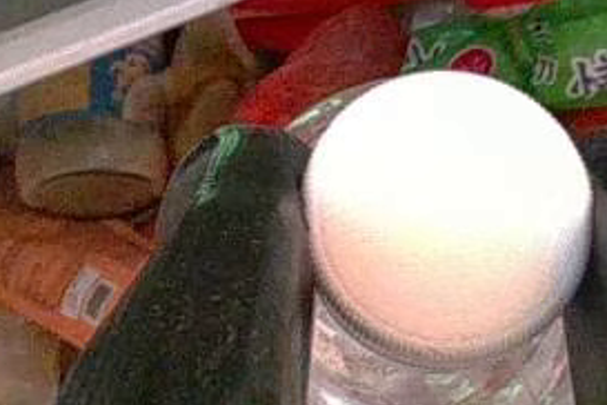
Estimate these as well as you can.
- Measure the width of the white lid at (x=443, y=185) from the image. Roughly is fine.
- 3 centimeters.
- i need the depth for the white lid at (x=443, y=185)
Roughly is fine.
- 9 centimeters.
